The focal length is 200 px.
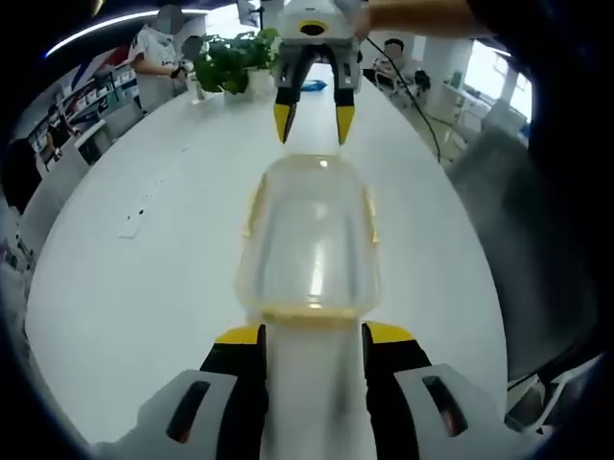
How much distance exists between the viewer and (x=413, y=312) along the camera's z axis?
7.69 inches

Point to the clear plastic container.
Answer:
[312, 240]

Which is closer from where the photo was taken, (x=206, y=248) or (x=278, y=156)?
(x=206, y=248)

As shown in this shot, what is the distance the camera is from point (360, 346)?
175 mm

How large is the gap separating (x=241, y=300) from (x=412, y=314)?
0.188 metres

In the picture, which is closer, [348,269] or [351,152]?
[348,269]

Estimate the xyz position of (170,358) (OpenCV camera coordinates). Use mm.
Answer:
(-156, 141, 146)

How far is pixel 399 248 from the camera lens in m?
0.247

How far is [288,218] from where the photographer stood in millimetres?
268

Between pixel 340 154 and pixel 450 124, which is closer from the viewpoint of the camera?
pixel 340 154

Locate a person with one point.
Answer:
[158, 48]

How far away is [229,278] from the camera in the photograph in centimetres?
21.3

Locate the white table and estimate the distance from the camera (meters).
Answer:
(144,287), 0.191 meters

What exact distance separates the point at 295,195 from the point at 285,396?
257mm

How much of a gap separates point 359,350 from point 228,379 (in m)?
0.155

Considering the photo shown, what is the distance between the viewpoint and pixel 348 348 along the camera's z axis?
0.173 m

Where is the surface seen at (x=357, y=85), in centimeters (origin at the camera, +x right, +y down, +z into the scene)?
(5.0, -16.4, 18.6)

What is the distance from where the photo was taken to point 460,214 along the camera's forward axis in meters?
0.294

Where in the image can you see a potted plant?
(230, 57)

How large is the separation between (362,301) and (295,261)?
0.087 metres

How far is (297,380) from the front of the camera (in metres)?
0.151

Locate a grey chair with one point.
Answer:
[523,230]
